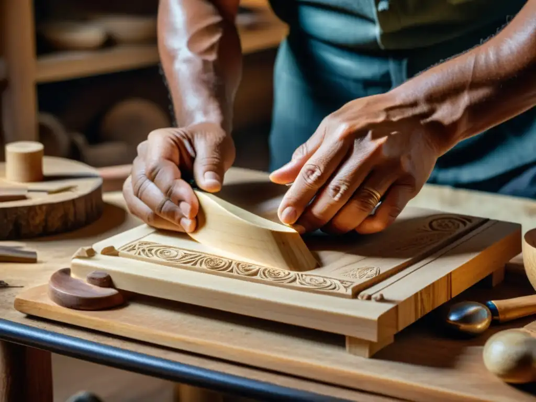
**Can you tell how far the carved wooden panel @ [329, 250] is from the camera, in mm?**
1229 millimetres

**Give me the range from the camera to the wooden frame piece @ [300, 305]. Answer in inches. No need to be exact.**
43 inches

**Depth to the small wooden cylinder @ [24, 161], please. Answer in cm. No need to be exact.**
145 centimetres

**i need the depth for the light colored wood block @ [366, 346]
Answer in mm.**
1085 millimetres

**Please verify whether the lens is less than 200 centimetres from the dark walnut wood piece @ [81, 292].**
yep

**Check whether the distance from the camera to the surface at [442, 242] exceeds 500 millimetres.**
yep

